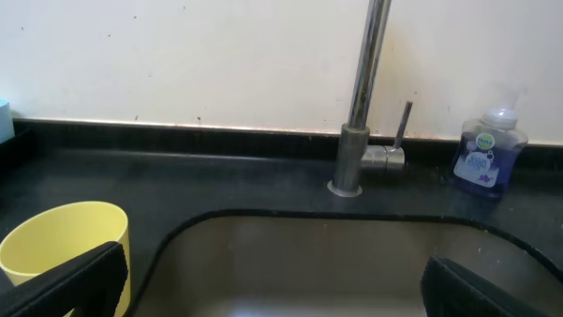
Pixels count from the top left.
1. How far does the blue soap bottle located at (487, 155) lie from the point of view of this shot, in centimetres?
43.6 cm or so.
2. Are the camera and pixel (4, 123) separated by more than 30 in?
no
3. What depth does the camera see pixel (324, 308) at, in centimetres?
Maybe 46.0 cm.
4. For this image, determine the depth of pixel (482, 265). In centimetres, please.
Roughly 41.0 cm.
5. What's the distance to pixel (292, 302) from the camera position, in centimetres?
It's roughly 45.9 cm from the lens.
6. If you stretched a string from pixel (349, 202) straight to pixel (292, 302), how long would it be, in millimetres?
Roughly 176 mm.
